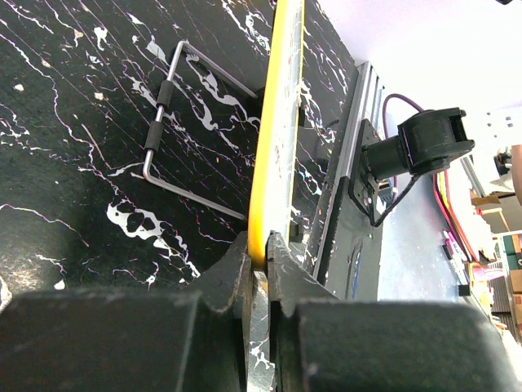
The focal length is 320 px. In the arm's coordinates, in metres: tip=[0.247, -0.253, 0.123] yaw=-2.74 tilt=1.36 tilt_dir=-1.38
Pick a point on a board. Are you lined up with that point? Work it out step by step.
Board: pixel (276, 105)
Going straight down, the gripper lands at: (144, 272)
Gap right in the image: about -0.026 m (measured in the arm's xy plane; from this camera angle, the point appears right of the landing spot)
Gap up in the image: about 0.043 m
Image right, in the arm's axes = (cos(yaw), sin(yaw)) = (cos(-2.74), sin(-2.74)) = (-0.920, -0.391)
Image up, in the arm's axes = (-sin(yaw), cos(yaw)) = (0.391, -0.920)
Move = gap right * image right + gap up * image up = -0.026 * (-0.920, -0.391) + 0.043 * (0.391, -0.920) = (0.041, -0.029) m
Goal = tip + move = (0.247, -0.253) + (0.041, -0.029) = (0.288, -0.282) m
Distance to move = sqrt(0.041^2 + (-0.029)^2) = 0.050 m
Lined up (within 0.02 m)? 0.050 >= 0.02, so no
